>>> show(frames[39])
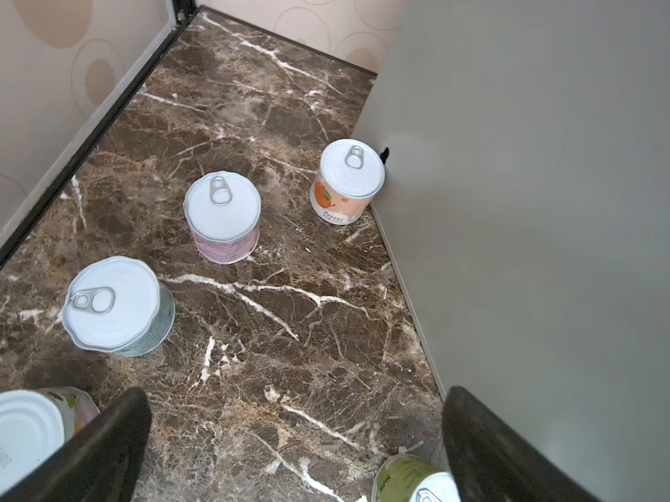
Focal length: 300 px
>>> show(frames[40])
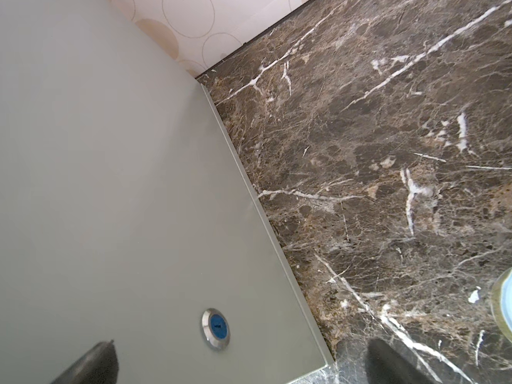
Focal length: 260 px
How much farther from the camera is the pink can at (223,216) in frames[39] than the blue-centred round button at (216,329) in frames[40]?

4.6 in

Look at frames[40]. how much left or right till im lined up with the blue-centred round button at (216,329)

0.6 in left

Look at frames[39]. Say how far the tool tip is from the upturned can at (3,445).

9.5 in

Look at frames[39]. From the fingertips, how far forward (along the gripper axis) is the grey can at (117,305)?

5.5 in

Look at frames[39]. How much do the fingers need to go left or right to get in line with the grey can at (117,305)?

5.7 in left

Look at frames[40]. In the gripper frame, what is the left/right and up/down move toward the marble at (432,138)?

8.4 in right and 0.9 in up

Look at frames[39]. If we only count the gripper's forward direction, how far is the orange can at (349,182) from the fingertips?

10.1 in

